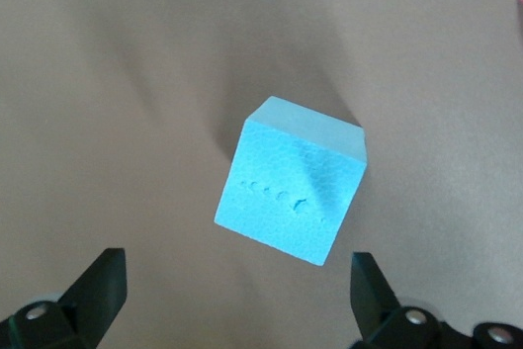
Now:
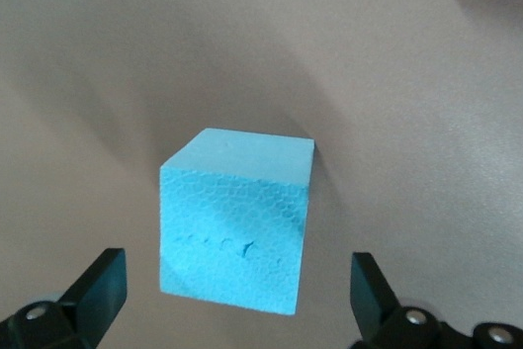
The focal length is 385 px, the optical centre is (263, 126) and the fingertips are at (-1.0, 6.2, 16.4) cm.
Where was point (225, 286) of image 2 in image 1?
[272, 230]
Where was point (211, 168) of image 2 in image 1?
[287, 130]
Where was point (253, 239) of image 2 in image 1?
[307, 196]
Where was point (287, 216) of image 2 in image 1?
[341, 184]
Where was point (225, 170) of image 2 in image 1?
[299, 135]
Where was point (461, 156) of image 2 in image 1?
[484, 173]
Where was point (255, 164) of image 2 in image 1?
[321, 136]
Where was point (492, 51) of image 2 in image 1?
out of view
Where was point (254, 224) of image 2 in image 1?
[312, 185]
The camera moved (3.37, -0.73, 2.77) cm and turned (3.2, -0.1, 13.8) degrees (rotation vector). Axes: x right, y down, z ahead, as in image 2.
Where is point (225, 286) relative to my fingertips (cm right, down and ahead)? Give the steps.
Same point in image 1: (272, 230)
Lens distortion: small
Without the rotation = (272, 230) rotated by (-3.2, 0.1, -13.8) degrees = (300, 248)
Parallax in x = 300 − 225 = 75 px
Pixels from centre = 300 − 263 = 37 px
Depth = (focal length × move right − pixels from centre × move ahead) / parallax = (385 × 3.37 − 37 × 2.77) / 75 = (1297.45 − 102.49) / 75 = 1194.96 / 75 = 15.9 cm
Right of the camera = (x − centre x) × depth / focal length = (225 − 263) × 15.9 / 385 = -1.6 cm
Down from the camera = (y − centre y) × depth / focal length = (286 − 126) × 15.9 / 385 = 6.6 cm
From the fingertips = (right, down, depth) − fingertips = (-1.6, 6.6, 15.9) − (-1.0, 6.2, 16.4) = (-0.6, 0.4, -0.5) cm
If I closed now, would that point be between the fingertips? yes
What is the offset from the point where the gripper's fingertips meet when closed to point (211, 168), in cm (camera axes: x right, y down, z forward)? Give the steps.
Same point in image 1: (287, 130)
Lens distortion: small
Without the rotation = (287, 130) rotated by (-3.2, 0.1, -13.8) degrees = (291, 145)
Parallax in x = 291 − 211 = 80 px
Pixels from centre = 291 − 263 = 28 px
Depth = (focal length × move right − pixels from centre × move ahead) / parallax = (385 × 3.37 − 28 × 2.77) / 80 = (1297.45 − 77.56) / 80 = 1219.89 / 80 = 15.2 cm
Right of the camera = (x − centre x) × depth / focal length = (211 − 263) × 15.2 / 385 = -2.1 cm
Down from the camera = (y − centre y) × depth / focal length = (168 − 126) × 15.2 / 385 = 1.7 cm
From the fingertips = (right, down, depth) − fingertips = (-2.1, 1.7, 15.2) − (-1.0, 6.2, 16.4) = (-1.1, -4.5, -1.2) cm
If I closed now, would that point be between the fingertips? no
